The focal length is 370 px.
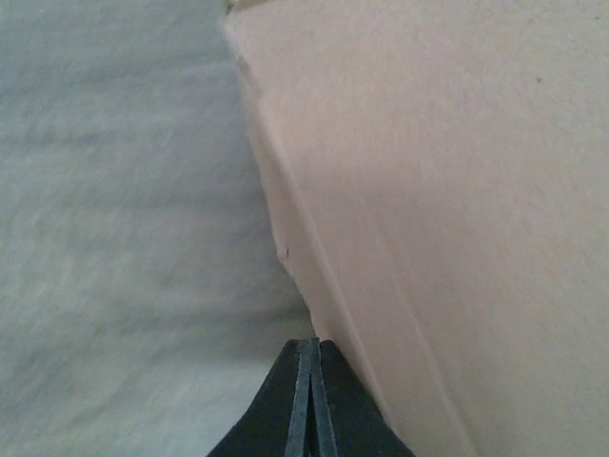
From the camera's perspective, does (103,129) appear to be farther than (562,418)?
Yes

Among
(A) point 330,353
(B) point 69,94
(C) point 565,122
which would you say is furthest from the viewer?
(B) point 69,94

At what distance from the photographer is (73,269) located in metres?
0.13

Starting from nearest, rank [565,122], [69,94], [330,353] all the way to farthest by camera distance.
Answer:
1. [330,353]
2. [565,122]
3. [69,94]

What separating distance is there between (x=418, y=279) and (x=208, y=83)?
10.7cm

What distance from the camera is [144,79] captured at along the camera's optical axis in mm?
145

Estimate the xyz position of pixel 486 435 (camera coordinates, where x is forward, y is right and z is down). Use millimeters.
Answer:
(92, 46, 52)

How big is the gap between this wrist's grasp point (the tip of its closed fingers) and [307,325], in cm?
3.3

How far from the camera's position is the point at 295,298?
0.425ft

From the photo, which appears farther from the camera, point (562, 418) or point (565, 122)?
point (565, 122)

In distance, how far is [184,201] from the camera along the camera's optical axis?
0.446 feet

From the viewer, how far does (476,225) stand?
0.364ft

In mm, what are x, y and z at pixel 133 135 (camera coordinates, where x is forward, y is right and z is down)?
(141, -64, -35)

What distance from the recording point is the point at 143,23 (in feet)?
0.49

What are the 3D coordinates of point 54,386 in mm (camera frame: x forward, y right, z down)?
(124, -84, 53)

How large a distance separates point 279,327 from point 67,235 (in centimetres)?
8.4

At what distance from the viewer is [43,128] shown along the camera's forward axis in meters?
0.14

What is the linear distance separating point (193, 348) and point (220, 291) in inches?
0.83

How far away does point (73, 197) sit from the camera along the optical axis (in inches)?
5.37

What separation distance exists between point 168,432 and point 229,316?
4.2 cm

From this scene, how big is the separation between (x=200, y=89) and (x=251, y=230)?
60 mm

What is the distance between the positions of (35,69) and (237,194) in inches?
3.84

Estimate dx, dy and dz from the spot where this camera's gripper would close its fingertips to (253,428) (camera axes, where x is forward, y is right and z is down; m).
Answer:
(-0.041, -0.009, -0.005)

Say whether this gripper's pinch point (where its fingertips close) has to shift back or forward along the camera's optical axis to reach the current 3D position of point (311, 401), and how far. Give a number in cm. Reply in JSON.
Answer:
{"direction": "back", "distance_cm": 2.2}

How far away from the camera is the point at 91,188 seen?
137 mm

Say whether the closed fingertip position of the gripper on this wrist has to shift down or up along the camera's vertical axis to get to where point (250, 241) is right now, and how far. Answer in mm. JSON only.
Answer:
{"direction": "up", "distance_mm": 30}
